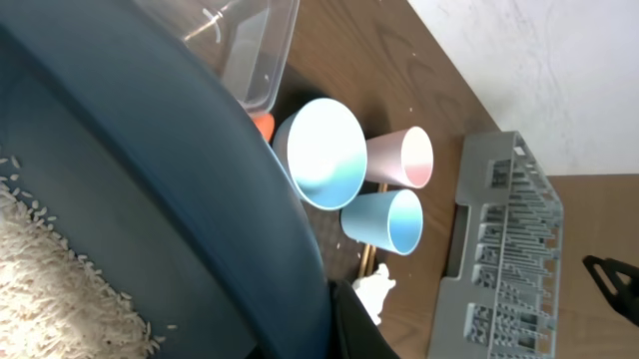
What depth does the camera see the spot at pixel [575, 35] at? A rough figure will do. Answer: approx. 54 centimetres
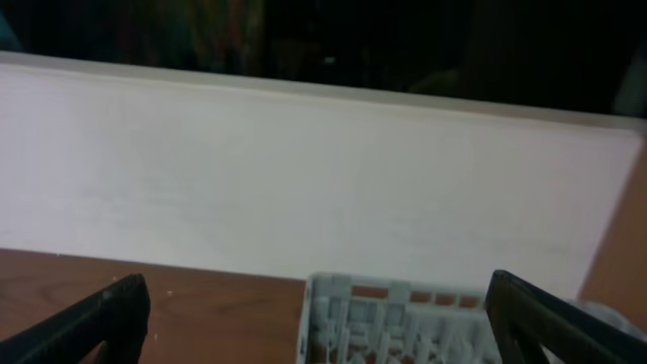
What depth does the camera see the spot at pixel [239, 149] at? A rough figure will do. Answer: approx. 58 centimetres
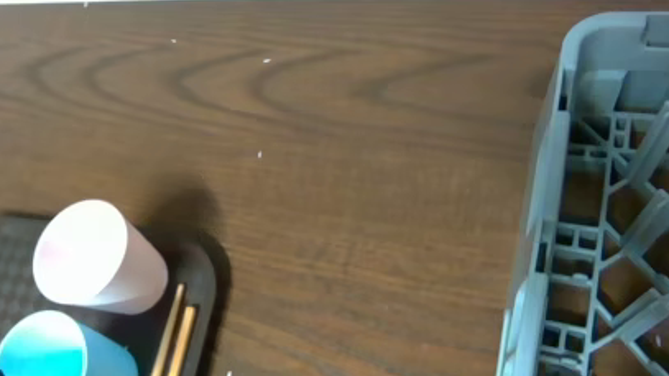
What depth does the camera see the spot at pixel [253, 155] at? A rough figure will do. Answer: approx. 47 centimetres
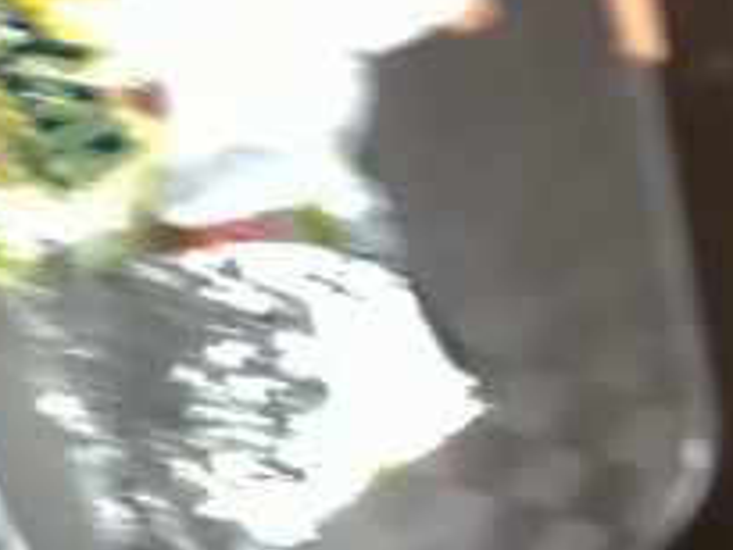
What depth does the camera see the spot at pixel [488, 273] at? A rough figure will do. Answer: approx. 19 centimetres
